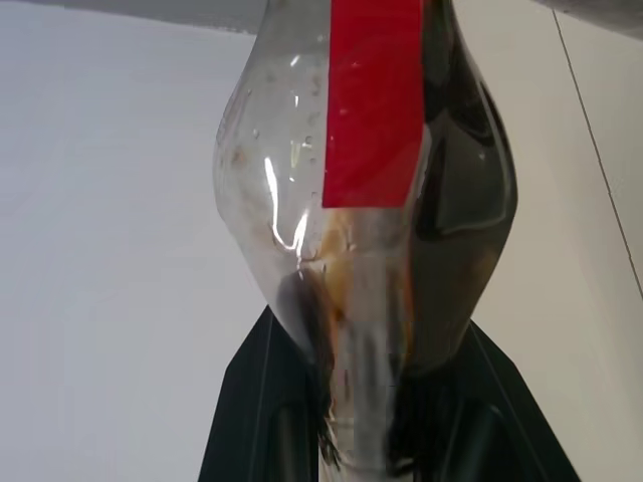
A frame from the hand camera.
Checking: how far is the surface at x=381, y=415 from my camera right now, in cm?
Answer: 6.4 cm from the camera.
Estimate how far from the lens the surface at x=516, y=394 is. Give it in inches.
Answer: The depth is 2.6 in.
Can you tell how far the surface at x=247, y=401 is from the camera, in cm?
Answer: Roughly 6.2 cm.
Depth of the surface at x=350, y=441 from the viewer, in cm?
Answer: The surface at x=350, y=441 sits about 6.6 cm away.
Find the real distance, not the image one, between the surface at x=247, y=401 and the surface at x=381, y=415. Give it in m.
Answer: Roughly 0.022 m.
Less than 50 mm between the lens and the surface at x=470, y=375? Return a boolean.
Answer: False
